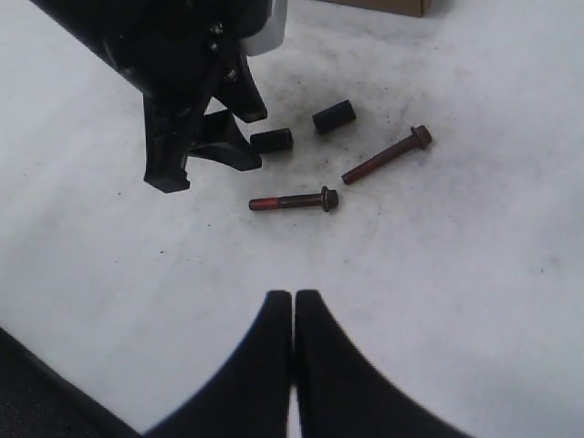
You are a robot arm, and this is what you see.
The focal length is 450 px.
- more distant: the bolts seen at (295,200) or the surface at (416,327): the bolts seen at (295,200)
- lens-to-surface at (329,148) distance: 37.7 centimetres
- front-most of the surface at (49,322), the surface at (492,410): the surface at (492,410)
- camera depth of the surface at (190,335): 35.4 centimetres
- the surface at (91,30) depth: 22.2 centimetres
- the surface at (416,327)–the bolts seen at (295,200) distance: 13.1 centimetres
